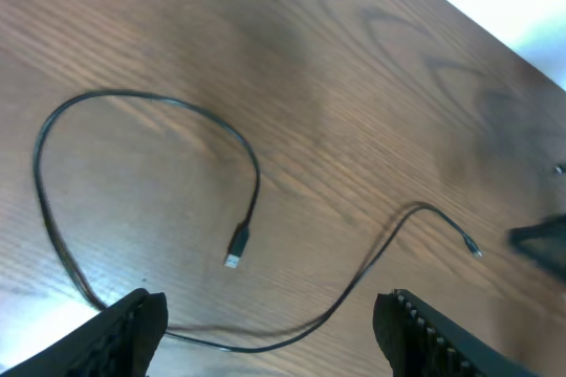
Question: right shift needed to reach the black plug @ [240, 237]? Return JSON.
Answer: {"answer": false}

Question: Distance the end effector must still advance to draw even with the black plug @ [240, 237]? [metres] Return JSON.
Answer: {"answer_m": 0.229}

